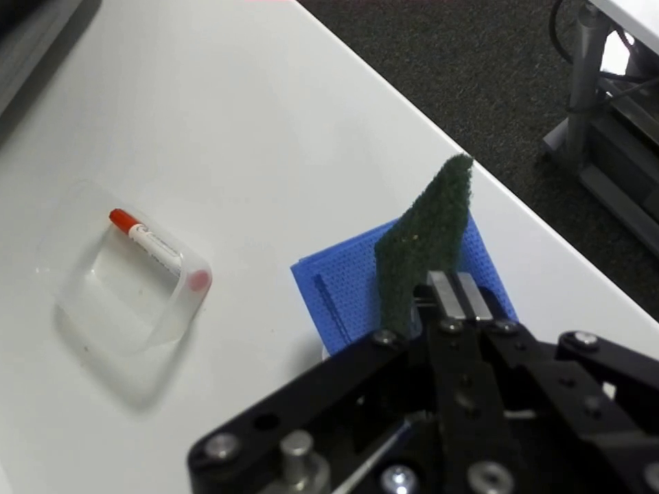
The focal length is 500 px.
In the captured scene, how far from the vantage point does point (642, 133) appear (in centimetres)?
97.9

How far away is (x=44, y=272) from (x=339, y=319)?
31.6cm

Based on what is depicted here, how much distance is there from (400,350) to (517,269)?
10.12 inches

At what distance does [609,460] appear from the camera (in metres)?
0.077

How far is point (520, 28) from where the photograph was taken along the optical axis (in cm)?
127.0

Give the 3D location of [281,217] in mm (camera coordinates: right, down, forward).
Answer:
(-42, -26, 442)

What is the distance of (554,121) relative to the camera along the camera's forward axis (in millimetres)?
1208

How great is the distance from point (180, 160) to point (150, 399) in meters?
0.228

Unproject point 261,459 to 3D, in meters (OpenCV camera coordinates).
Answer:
(-0.011, 0.035, 0.084)

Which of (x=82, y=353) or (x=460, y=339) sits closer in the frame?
(x=460, y=339)

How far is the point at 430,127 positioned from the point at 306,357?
8.26 inches

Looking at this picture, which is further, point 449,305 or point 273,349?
point 273,349

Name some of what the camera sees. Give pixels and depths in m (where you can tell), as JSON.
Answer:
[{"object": "blue cloth", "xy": [339, 289], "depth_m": 0.329}, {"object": "clear bowl", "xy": [141, 289]}, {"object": "black fabric", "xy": [434, 234]}]

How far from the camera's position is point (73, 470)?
50.7 cm

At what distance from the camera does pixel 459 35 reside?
1343mm

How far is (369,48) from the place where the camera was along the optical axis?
147.5 centimetres

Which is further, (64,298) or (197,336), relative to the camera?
(64,298)

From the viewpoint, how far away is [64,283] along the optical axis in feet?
1.795
